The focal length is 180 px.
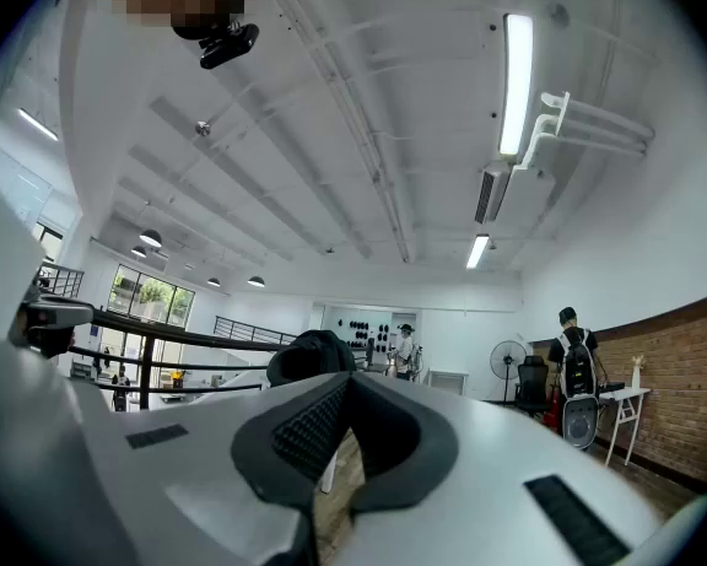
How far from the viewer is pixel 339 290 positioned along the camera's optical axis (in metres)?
5.574

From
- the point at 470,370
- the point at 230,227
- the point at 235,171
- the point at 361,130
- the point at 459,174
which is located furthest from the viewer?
the point at 230,227

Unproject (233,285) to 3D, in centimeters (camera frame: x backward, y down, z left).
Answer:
(-734.9, 13.1, 526.8)

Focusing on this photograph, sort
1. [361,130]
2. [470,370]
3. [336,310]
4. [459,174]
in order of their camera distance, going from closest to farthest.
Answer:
[361,130] < [459,174] < [470,370] < [336,310]

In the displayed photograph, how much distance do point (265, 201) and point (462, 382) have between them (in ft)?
18.268

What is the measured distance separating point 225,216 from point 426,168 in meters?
4.576

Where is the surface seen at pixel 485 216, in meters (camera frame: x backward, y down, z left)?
(-1.910, -0.806, -1.620)

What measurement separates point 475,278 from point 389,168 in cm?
335.4

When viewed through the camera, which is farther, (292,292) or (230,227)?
(292,292)

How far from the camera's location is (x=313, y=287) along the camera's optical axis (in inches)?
234.39

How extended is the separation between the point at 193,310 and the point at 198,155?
260.91 inches

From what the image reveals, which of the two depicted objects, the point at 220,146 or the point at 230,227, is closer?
the point at 220,146

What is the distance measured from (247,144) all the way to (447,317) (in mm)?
5176

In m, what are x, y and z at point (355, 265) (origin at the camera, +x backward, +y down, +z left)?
(-5.568, -0.518, -0.055)

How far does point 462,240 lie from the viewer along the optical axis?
351.3 cm

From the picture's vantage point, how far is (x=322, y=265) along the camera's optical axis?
6083mm

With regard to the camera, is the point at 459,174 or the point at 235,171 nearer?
the point at 459,174

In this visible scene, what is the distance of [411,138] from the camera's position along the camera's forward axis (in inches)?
68.44

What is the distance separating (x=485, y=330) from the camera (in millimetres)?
3542

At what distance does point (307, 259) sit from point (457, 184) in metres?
5.166

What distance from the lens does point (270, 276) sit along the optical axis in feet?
22.458

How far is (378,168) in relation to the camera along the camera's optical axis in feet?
7.140

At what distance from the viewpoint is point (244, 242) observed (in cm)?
528.4
